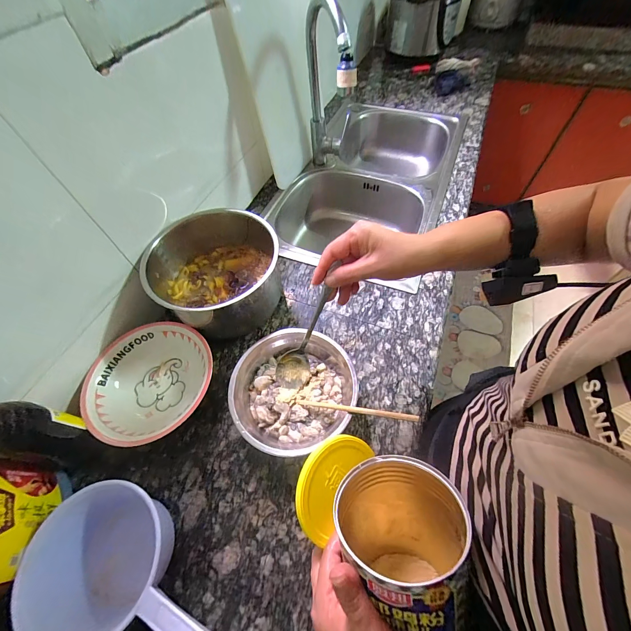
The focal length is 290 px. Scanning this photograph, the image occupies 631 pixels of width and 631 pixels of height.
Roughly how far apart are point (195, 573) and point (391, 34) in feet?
5.491

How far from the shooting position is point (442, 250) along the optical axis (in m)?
0.301

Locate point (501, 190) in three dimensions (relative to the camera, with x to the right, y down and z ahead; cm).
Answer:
(97.4, -65.2, 151.8)

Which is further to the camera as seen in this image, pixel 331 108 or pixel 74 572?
pixel 331 108

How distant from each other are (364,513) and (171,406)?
1.153ft

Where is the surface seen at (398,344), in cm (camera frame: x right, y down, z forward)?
(15.3, 5.3, 54.0)

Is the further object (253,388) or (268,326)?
(268,326)

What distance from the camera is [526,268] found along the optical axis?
0.307 metres

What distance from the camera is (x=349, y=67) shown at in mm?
532

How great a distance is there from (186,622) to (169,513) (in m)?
0.149

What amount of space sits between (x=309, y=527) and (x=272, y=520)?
0.554ft

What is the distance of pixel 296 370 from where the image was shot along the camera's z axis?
373 mm

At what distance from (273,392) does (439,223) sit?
1.822ft

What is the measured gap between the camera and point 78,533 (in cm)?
35.0

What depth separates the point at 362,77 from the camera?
106.4 cm

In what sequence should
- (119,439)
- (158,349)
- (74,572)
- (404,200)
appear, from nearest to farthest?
1. (74,572)
2. (119,439)
3. (158,349)
4. (404,200)

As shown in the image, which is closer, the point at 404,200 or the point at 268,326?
the point at 268,326

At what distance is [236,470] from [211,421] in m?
0.088

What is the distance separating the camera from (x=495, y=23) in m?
1.124

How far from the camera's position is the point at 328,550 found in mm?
263

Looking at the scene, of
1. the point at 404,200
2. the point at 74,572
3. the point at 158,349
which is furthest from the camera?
the point at 404,200

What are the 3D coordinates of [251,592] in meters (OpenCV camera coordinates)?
(-0.081, 0.352, 0.369)

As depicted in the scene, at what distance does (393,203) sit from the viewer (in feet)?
2.756
